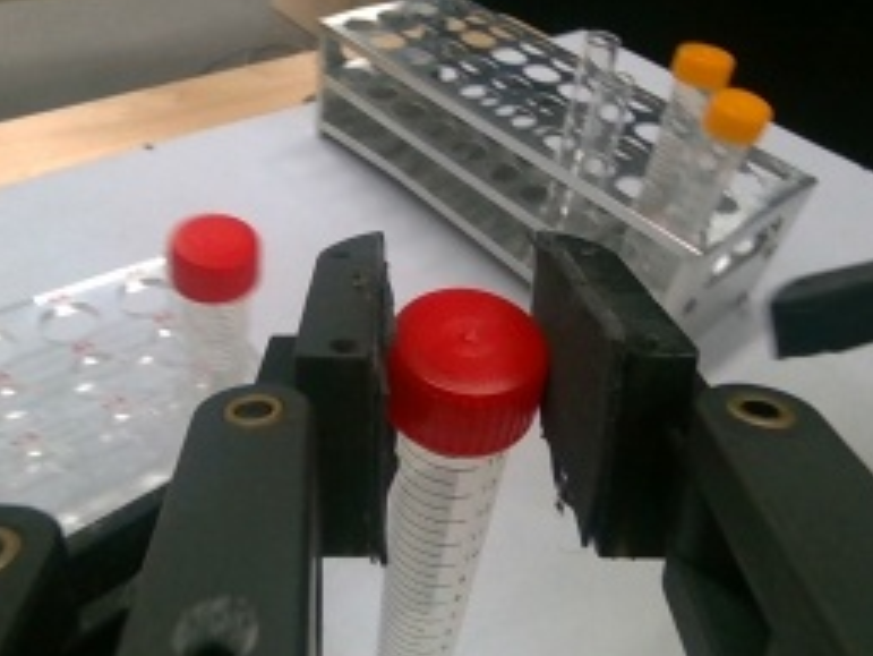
If the orange cap at pixel [742, 113] started tipping sideways toward the red cap at pixel [467, 355], which side of the orange cap at pixel [742, 113], right or left as the camera sees it, would need a brace?

left

Suppose a bug flipped the camera feed horizontally. Would the red cap at pixel [467, 355] then show up to the left or right of the orange cap at pixel [742, 113]?

right

Which direction should the orange cap at pixel [742, 113] be pushed, toward the camera or away from the camera, so it ends up the same distance from the lens as the red cap at pixel [467, 355]?

toward the camera

